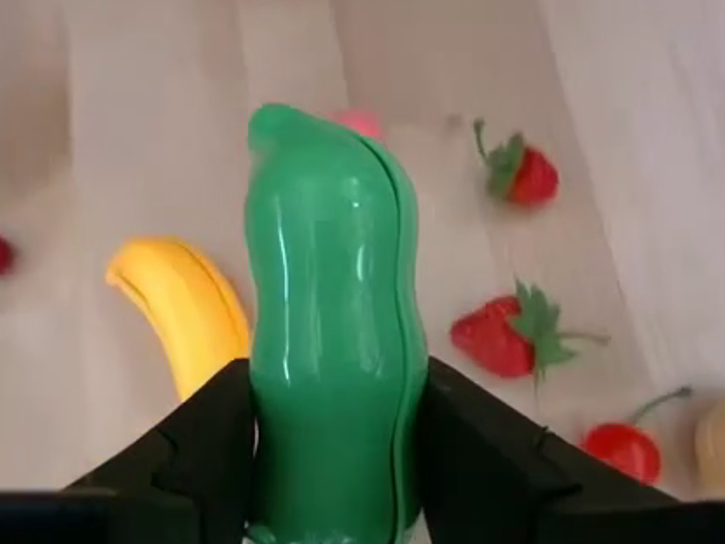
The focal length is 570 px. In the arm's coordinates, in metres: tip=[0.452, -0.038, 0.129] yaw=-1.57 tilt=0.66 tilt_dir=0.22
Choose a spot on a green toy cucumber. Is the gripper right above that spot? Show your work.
Green toy cucumber: pixel (332, 320)
Spot straight below the gripper: (333, 388)
Error right in the picture ≈ 0.003 m
Error up in the picture ≈ 0.006 m
Picture right, in the arm's axes = (cos(yaw), sin(yaw)) = (cos(-1.57), sin(-1.57)) = (0.001, -1.000)
Picture up, in the arm's axes = (-sin(yaw), cos(yaw)) = (1.000, 0.001)
Move = error right * picture right + error up * picture up = 0.003 * (0.001, -1.000) + 0.006 * (1.000, 0.001) = (0.006, -0.003) m
Goal = tip + move = (0.452, -0.038) + (0.006, -0.003) = (0.458, -0.041) m
Length of the move = sqrt(0.006^2 + (-0.003)^2) = 0.007 m
Lined up (within 0.02 m)? 0.007 < 0.02, so yes
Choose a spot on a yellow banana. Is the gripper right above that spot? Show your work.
Yellow banana: pixel (186, 310)
Spot straight below the gripper: (333, 388)
Error right in the picture ≈ -0.065 m
Error up in the picture ≈ 0.043 m
Picture right, in the arm's axes = (cos(yaw), sin(yaw)) = (cos(-1.57), sin(-1.57)) = (0.001, -1.000)
Picture up, in the arm's axes = (-sin(yaw), cos(yaw)) = (1.000, 0.001)
Move = error right * picture right + error up * picture up = -0.065 * (0.001, -1.000) + 0.043 * (1.000, 0.001) = (0.043, 0.065) m
Goal = tip + move = (0.452, -0.038) + (0.043, 0.065) = (0.495, 0.027) m
Length of the move = sqrt(0.043^2 + 0.065^2) = 0.078 m
Lined up (within 0.02 m)? 0.078 >= 0.02, so no
